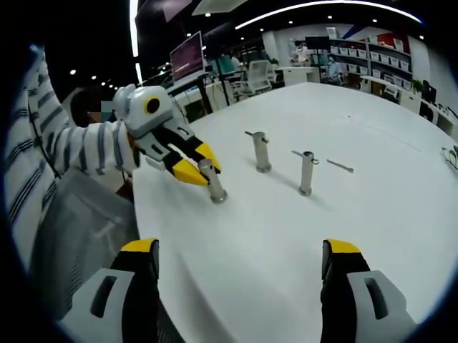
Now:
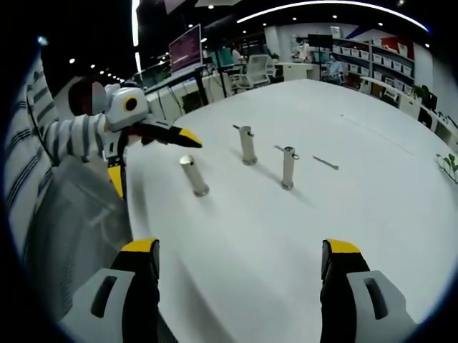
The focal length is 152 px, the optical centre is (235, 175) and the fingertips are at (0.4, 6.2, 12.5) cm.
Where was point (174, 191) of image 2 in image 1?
[190, 198]
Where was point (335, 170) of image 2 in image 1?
[350, 173]
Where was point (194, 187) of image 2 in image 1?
[211, 193]
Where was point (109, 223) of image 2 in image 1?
[115, 235]
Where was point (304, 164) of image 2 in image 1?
[320, 168]
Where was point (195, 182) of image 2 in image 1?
[212, 188]
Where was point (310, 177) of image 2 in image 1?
[327, 181]
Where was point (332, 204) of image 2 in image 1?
[350, 207]
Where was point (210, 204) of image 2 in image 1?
[228, 211]
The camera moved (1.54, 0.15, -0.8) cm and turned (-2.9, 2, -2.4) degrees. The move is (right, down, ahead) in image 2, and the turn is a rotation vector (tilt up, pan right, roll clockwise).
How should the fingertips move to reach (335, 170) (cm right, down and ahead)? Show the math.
Same point in image 1: (350, 173)
Lens distortion: too large to triangulate
Depth by eye ≈ 21.3 cm
Right of the camera ≈ 16.5 cm
Down from the camera ≈ -0.8 cm
Offset = (right, down, depth) − fingertips = (16.5, -0.8, 21.3) − (0.4, 6.2, 12.5) = (16.1, -7.0, 8.8) cm
If I closed now, would that point be between the fingertips? no
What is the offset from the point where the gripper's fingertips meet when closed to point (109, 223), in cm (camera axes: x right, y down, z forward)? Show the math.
Same point in image 1: (115, 235)
Lens distortion: too large to triangulate
Depth by eye ≈ 19.8 cm
Right of the camera ≈ -23.5 cm
Down from the camera ≈ 8.9 cm
Offset = (right, down, depth) − fingertips = (-23.5, 8.9, 19.8) − (0.4, 6.2, 12.5) = (-23.9, 2.7, 7.3) cm
If I closed now, would that point be between the fingertips? no
